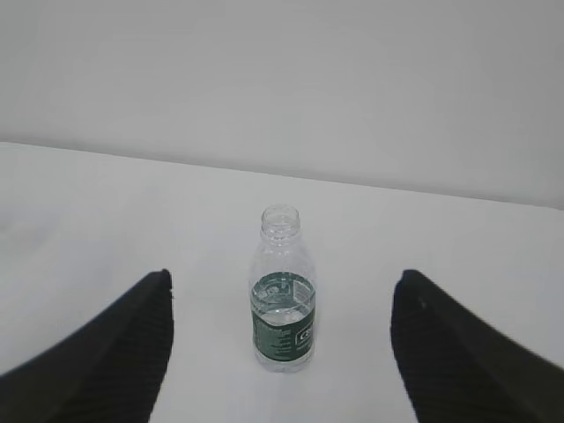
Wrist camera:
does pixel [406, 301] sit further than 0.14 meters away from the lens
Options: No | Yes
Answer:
No
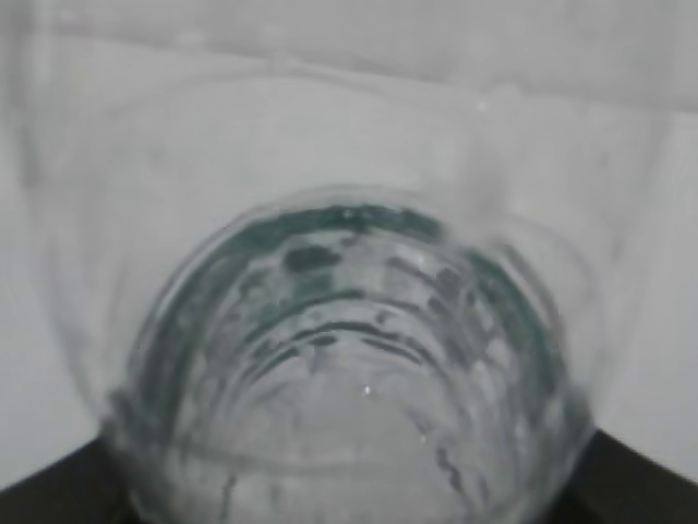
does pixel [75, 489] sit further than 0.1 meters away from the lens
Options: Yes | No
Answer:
No
